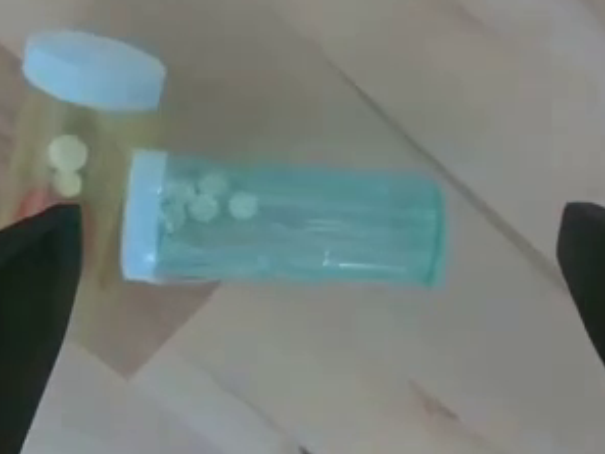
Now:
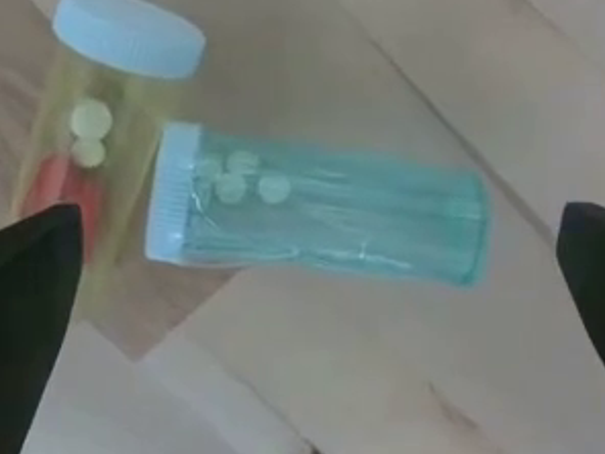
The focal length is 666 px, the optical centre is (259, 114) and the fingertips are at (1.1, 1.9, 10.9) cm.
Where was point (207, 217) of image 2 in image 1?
[179, 237]
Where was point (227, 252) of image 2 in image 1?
[201, 268]
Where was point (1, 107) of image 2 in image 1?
out of view
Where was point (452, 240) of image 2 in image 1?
[413, 244]
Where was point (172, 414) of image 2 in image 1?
[166, 426]
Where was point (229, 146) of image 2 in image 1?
[200, 169]
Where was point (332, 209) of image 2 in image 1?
[299, 222]
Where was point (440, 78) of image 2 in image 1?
[394, 93]
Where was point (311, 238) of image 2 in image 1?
[281, 250]
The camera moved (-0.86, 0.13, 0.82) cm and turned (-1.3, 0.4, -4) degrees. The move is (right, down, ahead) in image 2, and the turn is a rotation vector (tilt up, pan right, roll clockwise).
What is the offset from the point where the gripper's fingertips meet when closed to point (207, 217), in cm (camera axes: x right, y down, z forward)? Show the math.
Same point in image 1: (179, 237)
Lens distortion: small
With the camera's turn undone = (179, 237) rotated by (1.3, -0.4, 4) degrees = (167, 216)
Shift in x = 167 - 207 = -40 px
Pixels from centre = 167 - 259 = -92 px
Depth = (focal length × move right - pixels from centre × move ahead) / shift = (666 × (-0.86) - (-92) × 0.82) / (-40) = (-572.76 - (-75.44)) / (-40) = -497.32 / (-40) = 12.4 cm
Right of the camera = (x - centre x) × depth / focal length = (207 - 259) × 12.4 / 666 = -1.0 cm
Down from the camera = (y - centre y) × depth / focal length = (217 - 114) × 12.4 / 666 = 1.9 cm
From the fingertips = (right, down, depth) - fingertips = (-1.0, 1.9, 12.4) - (1.1, 1.9, 10.9) = (-2.1, 0.0, 1.5) cm
Is that point where the fingertips would close? maybe
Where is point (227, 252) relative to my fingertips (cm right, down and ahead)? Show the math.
Same point in image 1: (201, 268)
Lens distortion: small
With the camera's turn undone = (201, 268) rotated by (1.3, -0.4, 4) degrees = (187, 248)
Shift in x = 187 - 227 = -40 px
Pixels from centre = 187 - 259 = -72 px
Depth = (focal length × move right - pixels from centre × move ahead) / shift = (666 × (-0.86) - (-72) × 0.82) / (-40) = (-572.76 - (-59.04)) / (-40) = -513.72 / (-40) = 12.8 cm
Right of the camera = (x - centre x) × depth / focal length = (227 - 259) × 12.8 / 666 = -0.6 cm
Down from the camera = (y - centre y) × depth / focal length = (252 - 114) × 12.8 / 666 = 2.7 cm
From the fingertips = (right, down, depth) - fingertips = (-0.6, 2.7, 12.8) - (1.1, 1.9, 10.9) = (-1.7, 0.8, 1.9) cm
Is that point where the fingertips would close? maybe
